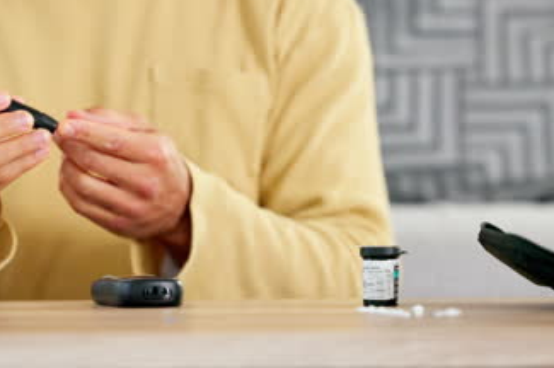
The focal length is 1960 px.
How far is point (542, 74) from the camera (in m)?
2.621
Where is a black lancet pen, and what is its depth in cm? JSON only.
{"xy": [14, 106], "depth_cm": 175.8}
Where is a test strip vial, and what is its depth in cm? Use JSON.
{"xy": [380, 275], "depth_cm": 146.6}
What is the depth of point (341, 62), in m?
2.263
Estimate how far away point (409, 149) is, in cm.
261.8
